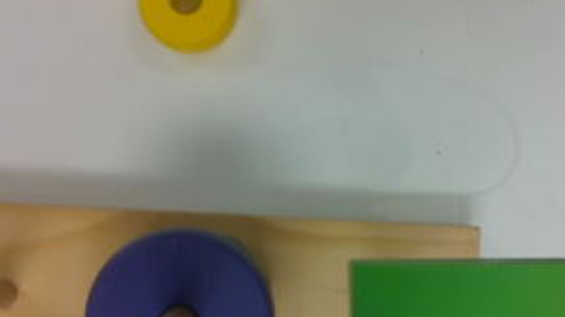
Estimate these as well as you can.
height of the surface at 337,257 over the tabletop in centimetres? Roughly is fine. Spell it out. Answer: Two centimetres.
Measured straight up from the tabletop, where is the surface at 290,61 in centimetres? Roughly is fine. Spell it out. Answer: Zero centimetres.
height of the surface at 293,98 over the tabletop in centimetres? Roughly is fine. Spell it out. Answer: Zero centimetres.
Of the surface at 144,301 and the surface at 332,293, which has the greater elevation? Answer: The surface at 144,301.
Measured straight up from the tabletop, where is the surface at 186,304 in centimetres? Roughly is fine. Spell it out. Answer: Seven centimetres.
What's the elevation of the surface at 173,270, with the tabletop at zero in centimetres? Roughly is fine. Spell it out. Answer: Seven centimetres.
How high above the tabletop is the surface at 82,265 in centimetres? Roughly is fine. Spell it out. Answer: Two centimetres.
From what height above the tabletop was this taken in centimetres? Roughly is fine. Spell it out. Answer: Thirty-four centimetres.
